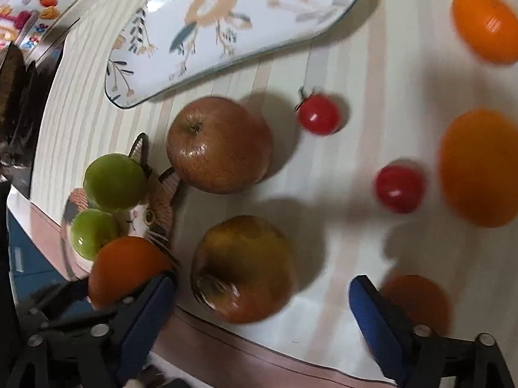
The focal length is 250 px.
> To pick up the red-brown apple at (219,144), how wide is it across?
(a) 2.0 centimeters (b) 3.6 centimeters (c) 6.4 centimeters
c
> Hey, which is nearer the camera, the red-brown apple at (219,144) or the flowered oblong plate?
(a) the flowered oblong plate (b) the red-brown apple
b
